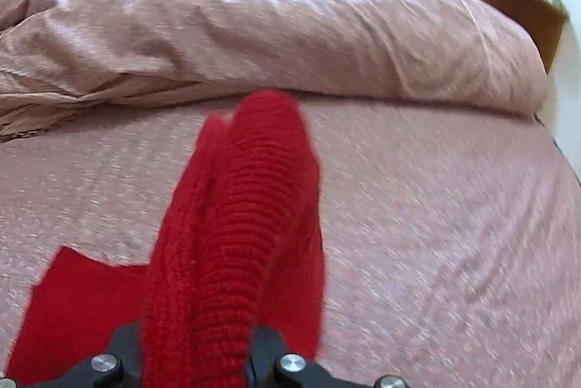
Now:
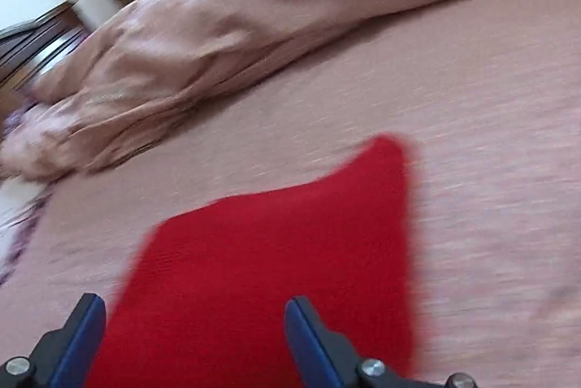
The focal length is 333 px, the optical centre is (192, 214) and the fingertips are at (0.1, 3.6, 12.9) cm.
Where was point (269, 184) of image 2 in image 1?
[140, 226]
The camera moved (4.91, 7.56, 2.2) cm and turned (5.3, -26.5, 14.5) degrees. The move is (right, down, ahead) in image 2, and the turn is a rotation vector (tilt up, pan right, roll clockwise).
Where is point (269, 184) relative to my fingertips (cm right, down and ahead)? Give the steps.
In image 1: (140, 226)
Lens distortion: small
Corrected for the turn = (140, 226) rotated by (-5.3, 26.5, -14.5) degrees = (306, 251)
Parallax in y = 251 − 184 = 67 px
Pixels from centre = 251 − 214 = 37 px
Depth = (focal length × move down − pixels from centre × move ahead) ÷ parallax = (333 × 7.56 − 37 × 2.2) ÷ 67 = (2517.48 − 81.4) ÷ 67 = 2436.08 ÷ 67 = 36.4 cm
Right of the camera ≈ 8.7 cm
Down from the camera ≈ -3.4 cm
From the fingertips = (right, down, depth) − fingertips = (8.7, -3.4, 36.4) − (0.1, 3.6, 12.9) = (8.6, -7.0, 23.5) cm
Between the fingers? no
